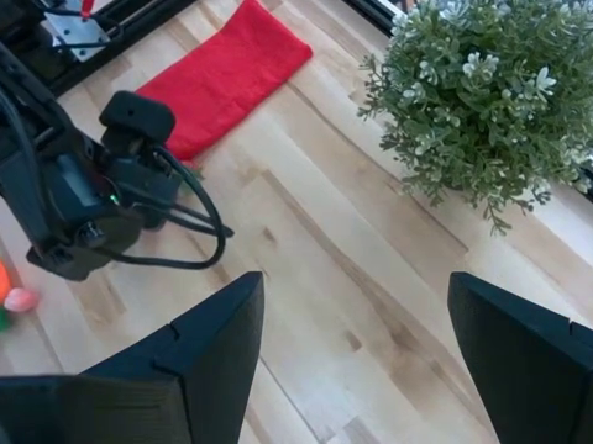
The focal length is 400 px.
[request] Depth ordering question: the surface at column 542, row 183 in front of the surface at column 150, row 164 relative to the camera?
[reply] Yes.
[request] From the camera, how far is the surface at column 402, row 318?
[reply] 39.0 centimeters.
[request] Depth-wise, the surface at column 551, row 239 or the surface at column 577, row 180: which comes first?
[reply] The surface at column 577, row 180.
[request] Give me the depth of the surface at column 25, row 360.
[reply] 45.7 centimeters.
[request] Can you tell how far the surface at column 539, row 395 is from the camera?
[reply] 6.8 centimeters.
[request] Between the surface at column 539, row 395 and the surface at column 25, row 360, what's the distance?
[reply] 52.9 centimeters.
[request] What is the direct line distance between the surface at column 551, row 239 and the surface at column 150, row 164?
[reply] 39.8 centimeters.
